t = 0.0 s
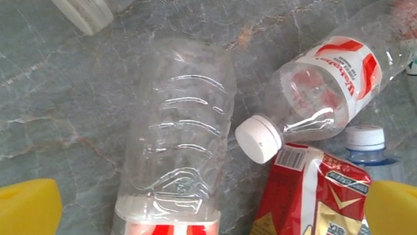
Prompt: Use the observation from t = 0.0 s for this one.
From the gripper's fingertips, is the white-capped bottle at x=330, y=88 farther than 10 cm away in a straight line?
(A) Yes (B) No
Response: A

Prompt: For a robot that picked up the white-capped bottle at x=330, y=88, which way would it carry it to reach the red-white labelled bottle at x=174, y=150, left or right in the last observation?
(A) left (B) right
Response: A

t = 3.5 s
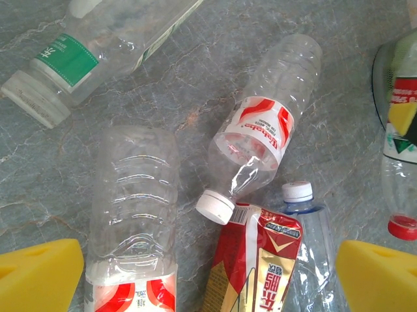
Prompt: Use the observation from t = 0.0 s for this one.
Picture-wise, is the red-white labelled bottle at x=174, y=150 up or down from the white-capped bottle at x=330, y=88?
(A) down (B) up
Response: A

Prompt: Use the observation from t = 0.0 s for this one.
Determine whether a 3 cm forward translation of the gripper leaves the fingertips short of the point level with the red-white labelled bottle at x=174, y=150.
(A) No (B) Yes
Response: B

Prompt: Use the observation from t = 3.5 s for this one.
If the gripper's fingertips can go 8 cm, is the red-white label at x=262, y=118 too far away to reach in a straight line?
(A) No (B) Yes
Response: B

